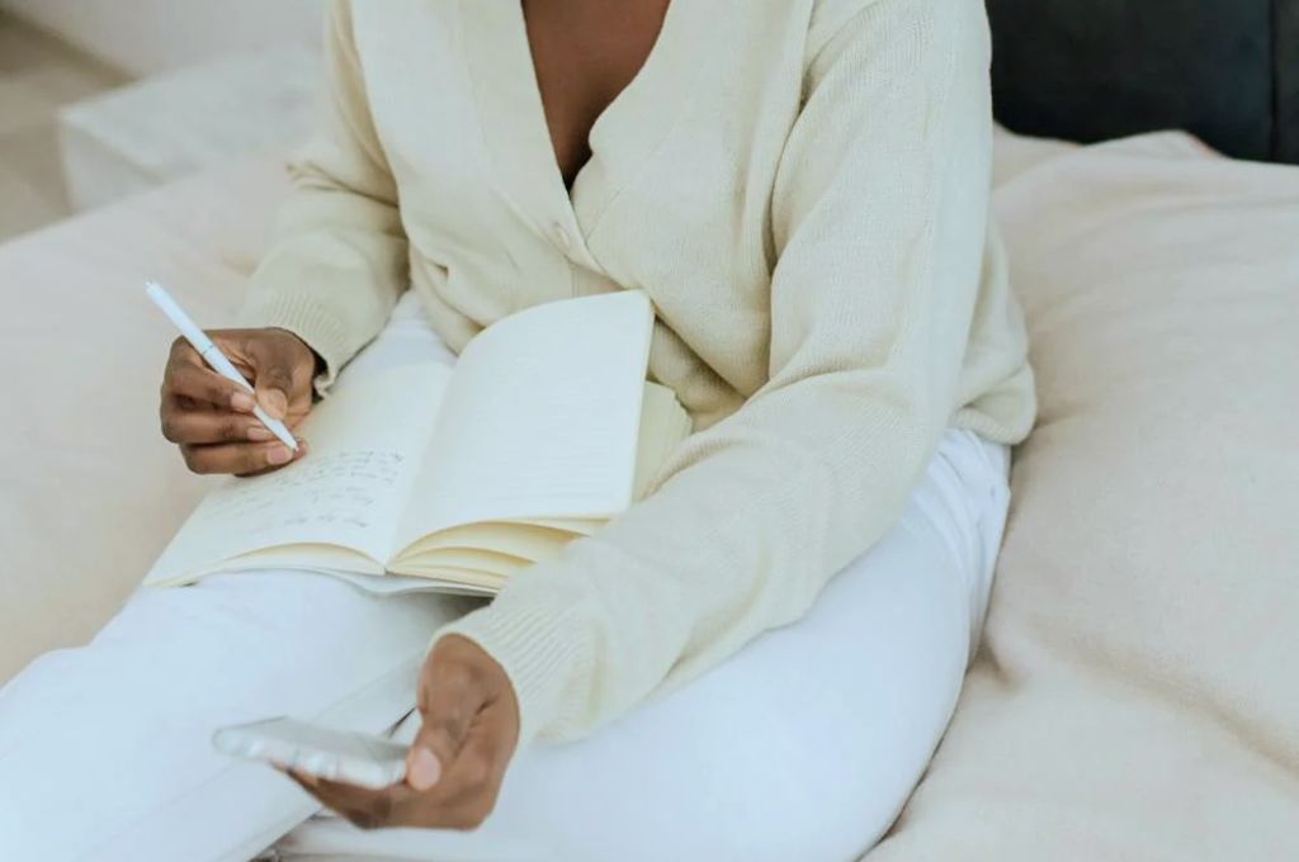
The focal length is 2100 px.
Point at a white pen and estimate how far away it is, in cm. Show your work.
Pixel: (215, 358)
Edge pixels: (147, 282), (296, 450)
Size in the image = √((296 - 147)² + (450 - 282)²) = 225 px
Real size ≈ 12.8 cm
Depth = focal length · real size / size in the image = 2100 · 12.8 / 225 = 119.5 cm
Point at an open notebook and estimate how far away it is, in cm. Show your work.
Pixel: (457, 459)
Edge pixels: (146, 583), (656, 384)
Size in the image = √((656 - 146)² + (583 - 384)²) = 547 px
Real size ≈ 30.8 cm
Depth = focal length · real size / size in the image = 2100 · 30.8 / 547 = 118.2 cm
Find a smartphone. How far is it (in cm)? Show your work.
Pixel: (316, 751)
Edge pixels: (212, 735), (404, 766)
Size in the image = √((404 - 212)² + (766 - 735)²) = 194 px
Real size ≈ 8.1 cm
Depth = focal length · real size / size in the image = 2100 · 8.1 / 194 = 87.7 cm
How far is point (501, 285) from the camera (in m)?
1.353
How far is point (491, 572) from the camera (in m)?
1.115
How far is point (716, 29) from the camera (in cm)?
121.3
